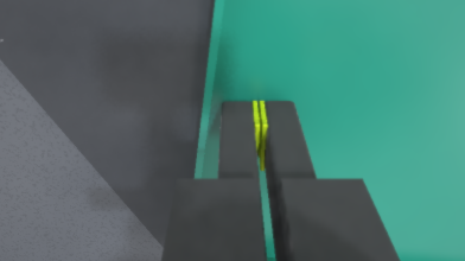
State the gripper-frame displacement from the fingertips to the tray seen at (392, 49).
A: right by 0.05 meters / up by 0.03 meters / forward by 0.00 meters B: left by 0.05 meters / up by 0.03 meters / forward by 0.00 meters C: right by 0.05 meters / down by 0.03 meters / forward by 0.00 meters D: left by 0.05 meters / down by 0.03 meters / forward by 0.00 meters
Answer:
A
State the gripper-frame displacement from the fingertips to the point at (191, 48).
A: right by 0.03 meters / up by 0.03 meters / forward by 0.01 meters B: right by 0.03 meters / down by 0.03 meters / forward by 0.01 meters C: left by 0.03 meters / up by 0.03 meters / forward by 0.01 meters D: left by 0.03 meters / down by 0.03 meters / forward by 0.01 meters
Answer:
C
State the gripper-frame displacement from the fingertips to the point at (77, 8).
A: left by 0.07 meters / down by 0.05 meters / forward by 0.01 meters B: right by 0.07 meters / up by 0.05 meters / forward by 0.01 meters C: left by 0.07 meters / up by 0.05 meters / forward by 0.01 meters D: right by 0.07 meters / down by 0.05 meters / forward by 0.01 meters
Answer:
C
